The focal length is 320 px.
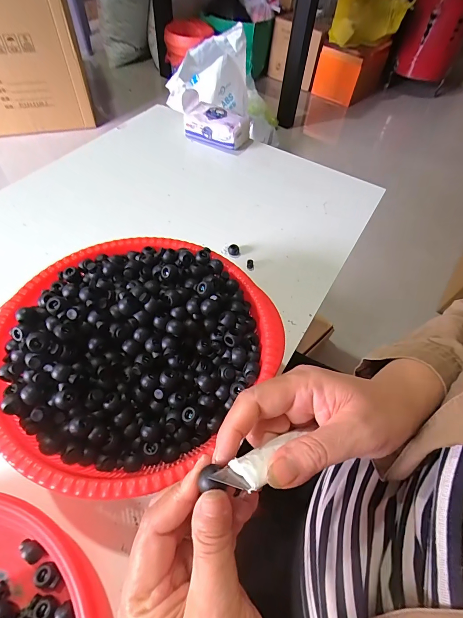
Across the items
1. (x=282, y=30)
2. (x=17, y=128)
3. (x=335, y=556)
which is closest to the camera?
(x=335, y=556)

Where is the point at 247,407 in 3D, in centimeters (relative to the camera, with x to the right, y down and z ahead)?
(0.9, 5.7, 18.3)

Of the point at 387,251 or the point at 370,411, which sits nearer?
the point at 370,411

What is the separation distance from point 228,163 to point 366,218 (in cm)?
26.4

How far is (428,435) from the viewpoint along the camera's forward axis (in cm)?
19.0

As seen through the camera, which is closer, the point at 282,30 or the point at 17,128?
the point at 17,128

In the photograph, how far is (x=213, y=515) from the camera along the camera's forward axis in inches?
6.13

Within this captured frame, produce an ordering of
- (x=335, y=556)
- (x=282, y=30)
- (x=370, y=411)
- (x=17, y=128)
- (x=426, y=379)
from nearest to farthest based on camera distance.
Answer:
1. (x=370, y=411)
2. (x=426, y=379)
3. (x=335, y=556)
4. (x=17, y=128)
5. (x=282, y=30)

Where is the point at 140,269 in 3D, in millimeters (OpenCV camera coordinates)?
(-87, -38, 308)

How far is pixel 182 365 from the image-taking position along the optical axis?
28.0 centimetres

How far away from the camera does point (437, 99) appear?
1.796 m

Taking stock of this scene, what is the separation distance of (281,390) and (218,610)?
104 mm

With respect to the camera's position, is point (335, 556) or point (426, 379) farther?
point (335, 556)

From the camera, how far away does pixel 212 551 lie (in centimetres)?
15.2

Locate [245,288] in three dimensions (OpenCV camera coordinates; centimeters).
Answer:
(1.4, -2.0, 31.0)

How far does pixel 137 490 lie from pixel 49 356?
12.1cm

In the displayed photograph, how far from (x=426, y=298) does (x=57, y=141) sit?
2148 millimetres

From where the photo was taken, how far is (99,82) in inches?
79.67

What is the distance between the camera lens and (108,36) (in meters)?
1.896

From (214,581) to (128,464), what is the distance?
4.81 inches

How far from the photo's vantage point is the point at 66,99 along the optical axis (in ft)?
4.590

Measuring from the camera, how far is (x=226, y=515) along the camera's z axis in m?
0.159

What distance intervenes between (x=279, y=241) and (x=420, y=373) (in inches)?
11.78
